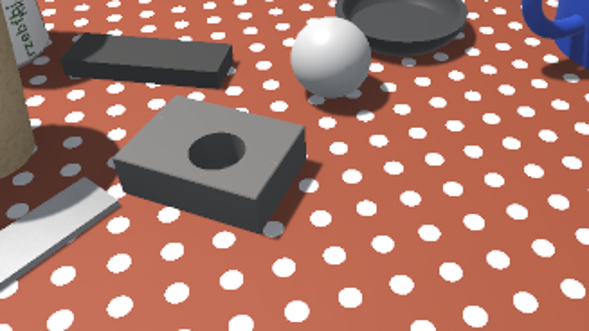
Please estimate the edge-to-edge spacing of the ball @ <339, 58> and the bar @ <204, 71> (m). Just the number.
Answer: 0.038
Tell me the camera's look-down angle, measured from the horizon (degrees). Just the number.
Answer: 43
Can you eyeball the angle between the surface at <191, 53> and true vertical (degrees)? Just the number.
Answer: 90
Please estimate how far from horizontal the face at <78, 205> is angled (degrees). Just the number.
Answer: 0
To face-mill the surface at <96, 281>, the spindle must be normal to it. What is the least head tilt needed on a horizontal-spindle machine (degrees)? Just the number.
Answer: 90
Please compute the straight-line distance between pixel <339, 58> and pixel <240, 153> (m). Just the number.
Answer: 0.064
